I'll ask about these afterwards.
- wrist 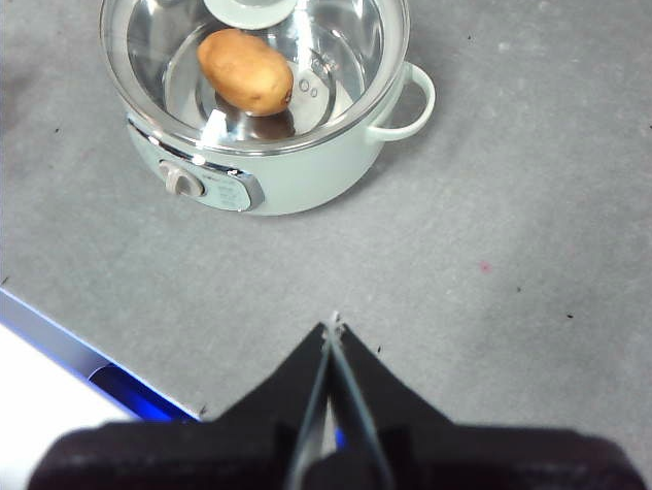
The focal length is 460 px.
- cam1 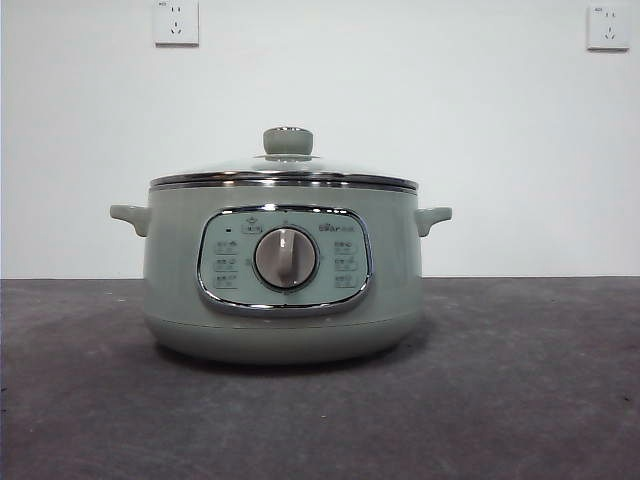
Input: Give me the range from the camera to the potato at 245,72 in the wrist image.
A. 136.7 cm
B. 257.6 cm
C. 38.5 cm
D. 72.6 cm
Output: C. 38.5 cm
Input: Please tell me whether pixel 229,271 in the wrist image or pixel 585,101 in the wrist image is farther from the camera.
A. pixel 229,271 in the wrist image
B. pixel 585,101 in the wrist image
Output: B. pixel 585,101 in the wrist image
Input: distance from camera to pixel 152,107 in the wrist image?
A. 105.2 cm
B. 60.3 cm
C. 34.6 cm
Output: C. 34.6 cm
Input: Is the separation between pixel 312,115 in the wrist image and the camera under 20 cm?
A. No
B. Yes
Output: A. No
